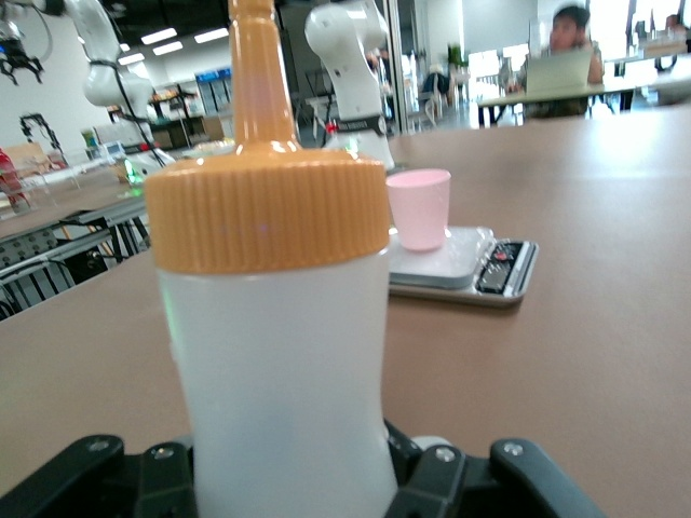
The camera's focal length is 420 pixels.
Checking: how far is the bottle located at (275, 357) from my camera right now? 7.4cm
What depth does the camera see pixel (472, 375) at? 34.6cm
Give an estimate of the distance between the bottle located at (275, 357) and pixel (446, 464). 6.0cm
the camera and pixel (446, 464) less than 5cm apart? no
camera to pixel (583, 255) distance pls 51.1cm
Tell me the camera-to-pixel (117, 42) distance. 145.1cm
